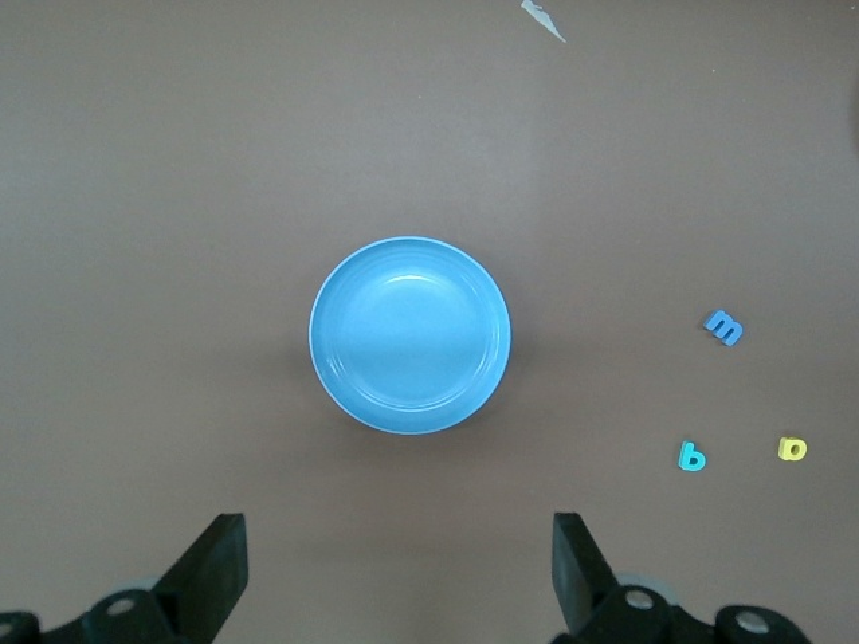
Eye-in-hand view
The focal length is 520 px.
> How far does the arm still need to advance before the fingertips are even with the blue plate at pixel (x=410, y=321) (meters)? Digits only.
0.368
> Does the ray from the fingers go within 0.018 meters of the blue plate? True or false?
False.
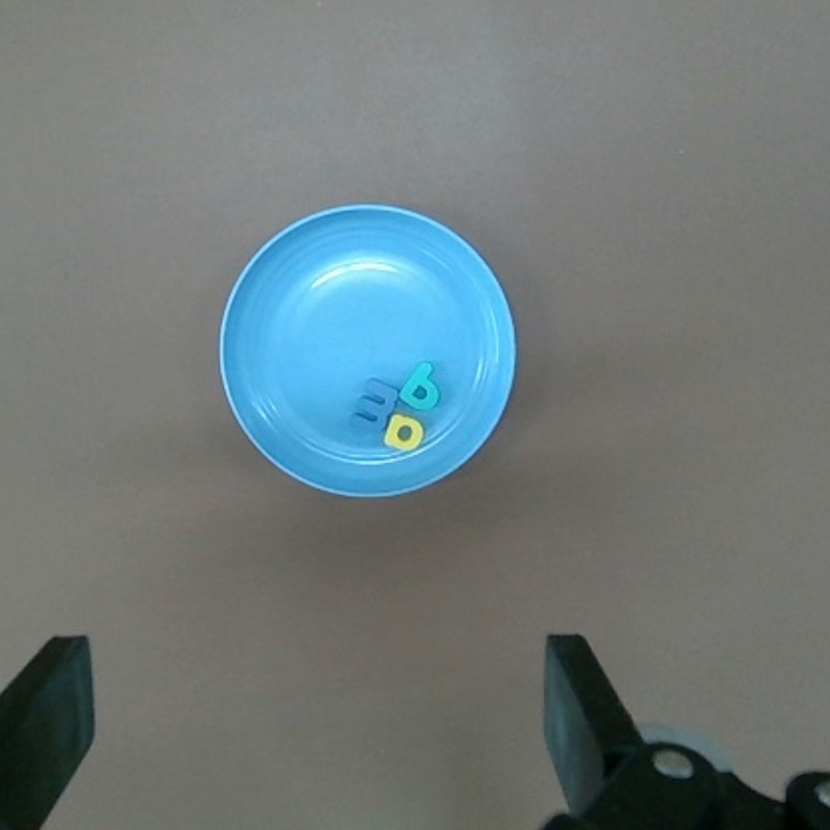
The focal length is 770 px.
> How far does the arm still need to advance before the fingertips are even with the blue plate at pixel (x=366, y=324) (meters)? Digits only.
0.373
